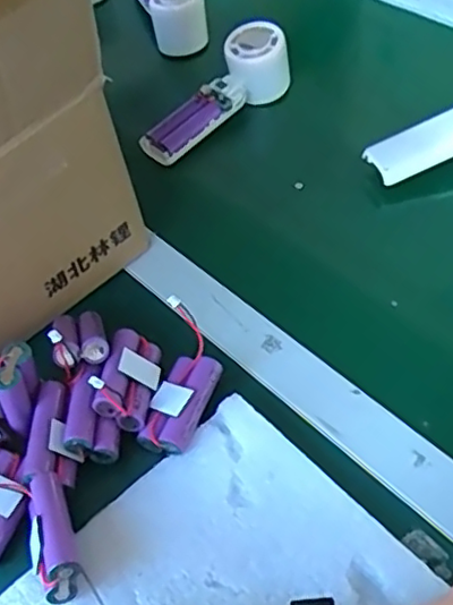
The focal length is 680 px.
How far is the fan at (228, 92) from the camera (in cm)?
64.8
